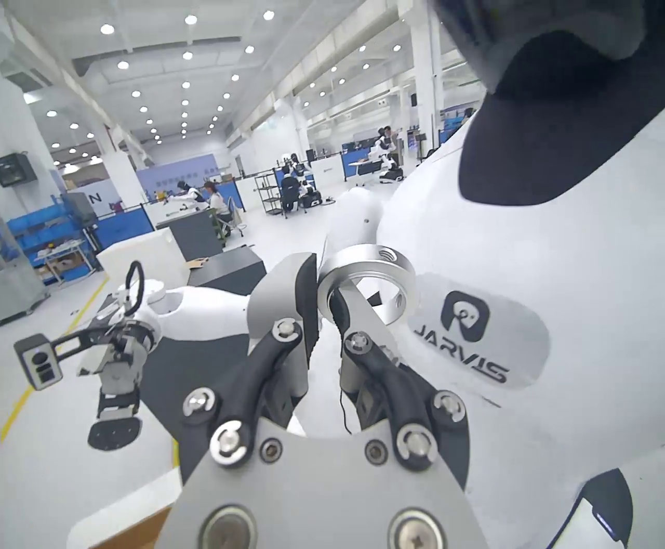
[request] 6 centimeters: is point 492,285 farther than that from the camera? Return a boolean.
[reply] True
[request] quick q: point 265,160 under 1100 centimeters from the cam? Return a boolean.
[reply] True
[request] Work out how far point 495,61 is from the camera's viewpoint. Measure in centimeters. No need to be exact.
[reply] 16 centimeters
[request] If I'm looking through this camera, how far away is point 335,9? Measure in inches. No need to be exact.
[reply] 192 inches
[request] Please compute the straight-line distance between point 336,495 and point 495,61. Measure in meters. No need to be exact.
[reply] 0.25 meters
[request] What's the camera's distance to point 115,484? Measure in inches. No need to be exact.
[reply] 50 inches
